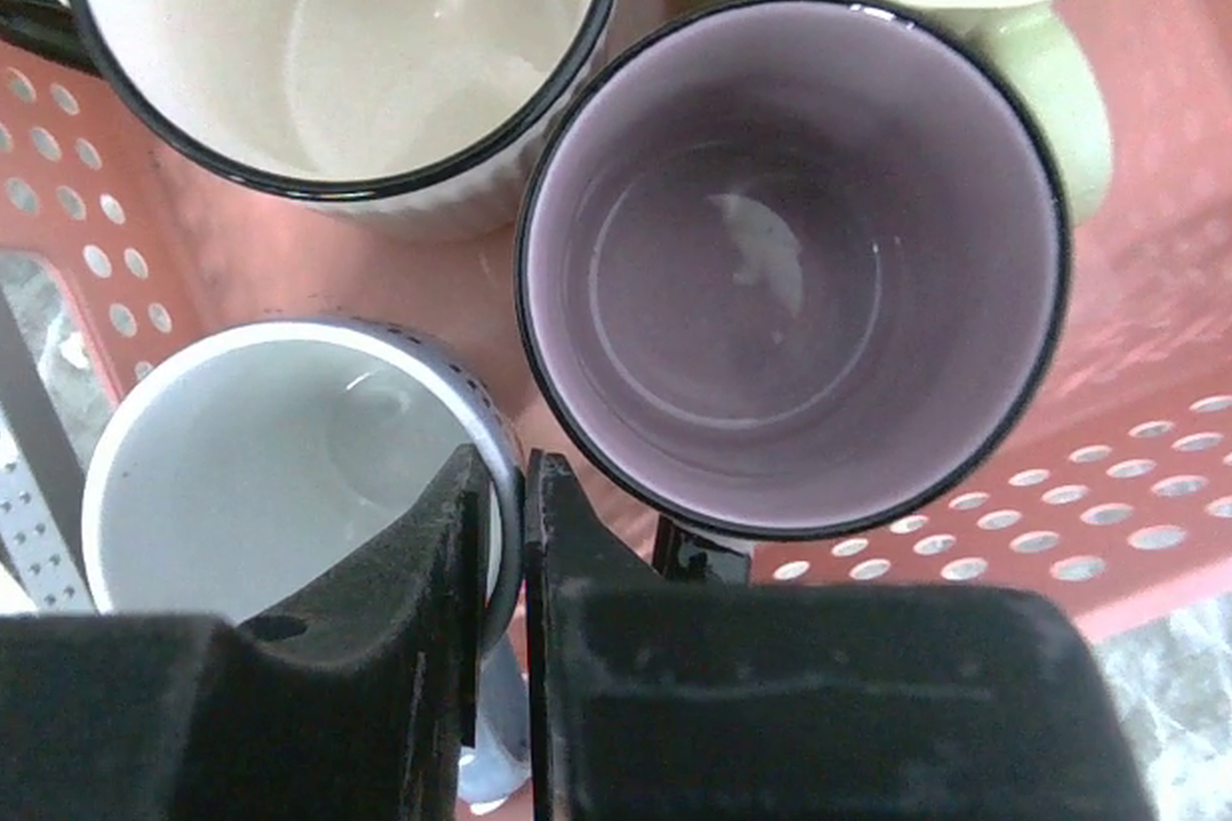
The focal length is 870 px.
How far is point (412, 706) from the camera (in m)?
0.060
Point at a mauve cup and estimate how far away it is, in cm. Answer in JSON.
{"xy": [797, 238], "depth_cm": 21.7}
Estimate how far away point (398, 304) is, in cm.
23.0
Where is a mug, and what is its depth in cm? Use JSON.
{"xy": [346, 34], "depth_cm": 21.8}
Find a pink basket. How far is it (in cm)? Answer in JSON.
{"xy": [1181, 470], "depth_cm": 17.4}
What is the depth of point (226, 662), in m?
0.035
